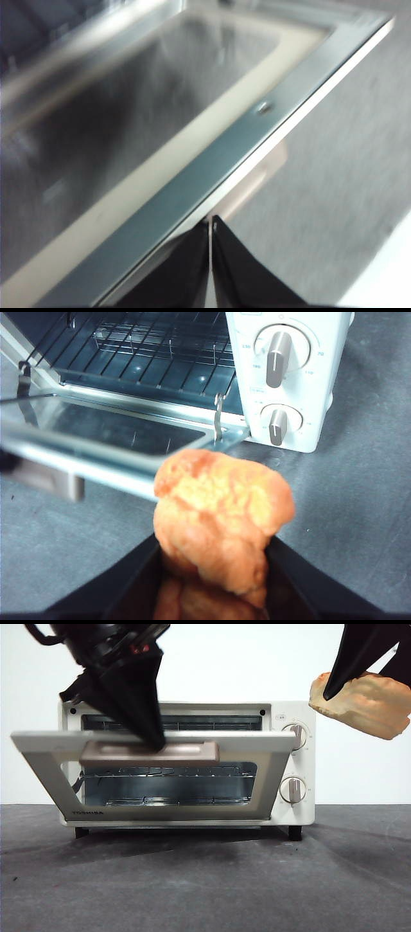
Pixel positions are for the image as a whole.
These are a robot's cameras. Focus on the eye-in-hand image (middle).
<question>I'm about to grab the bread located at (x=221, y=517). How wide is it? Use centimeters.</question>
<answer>The bread located at (x=221, y=517): about 3.7 cm.</answer>
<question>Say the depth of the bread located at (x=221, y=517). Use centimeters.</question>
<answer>Looks like 8.7 cm.</answer>
